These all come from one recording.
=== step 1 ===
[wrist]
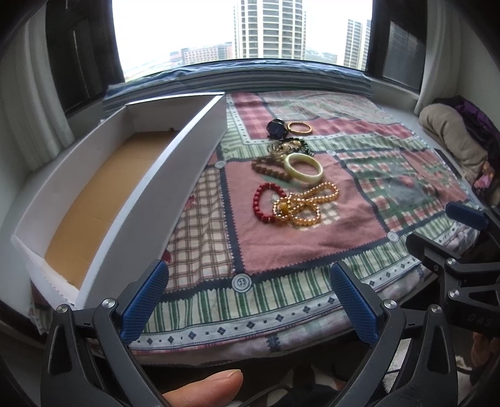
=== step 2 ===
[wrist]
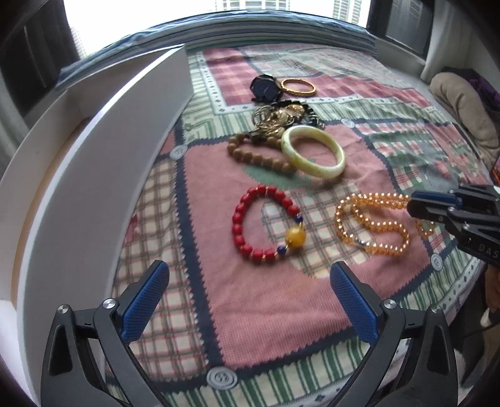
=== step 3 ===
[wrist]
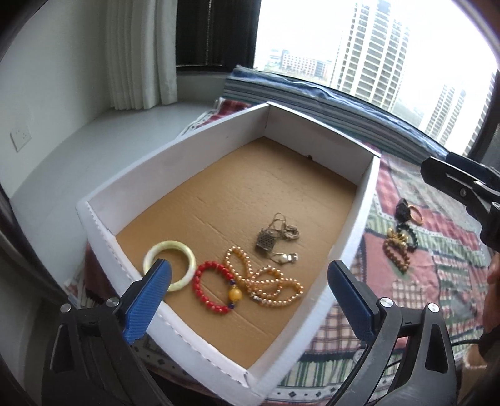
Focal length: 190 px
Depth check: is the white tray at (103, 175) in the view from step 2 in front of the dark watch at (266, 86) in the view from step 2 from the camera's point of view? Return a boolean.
true
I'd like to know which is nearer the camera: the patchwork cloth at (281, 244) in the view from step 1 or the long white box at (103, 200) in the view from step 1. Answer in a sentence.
For the patchwork cloth at (281, 244) in the view from step 1 versus the long white box at (103, 200) in the view from step 1, closer to the camera is the patchwork cloth.
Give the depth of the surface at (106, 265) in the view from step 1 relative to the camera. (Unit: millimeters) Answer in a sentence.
Measured from the camera, the surface at (106, 265) in the view from step 1 is 137 millimeters away.
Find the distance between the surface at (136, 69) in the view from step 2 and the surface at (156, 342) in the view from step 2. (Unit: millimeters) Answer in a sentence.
The segment joining the surface at (136, 69) in the view from step 2 and the surface at (156, 342) in the view from step 2 has a length of 369 millimeters.
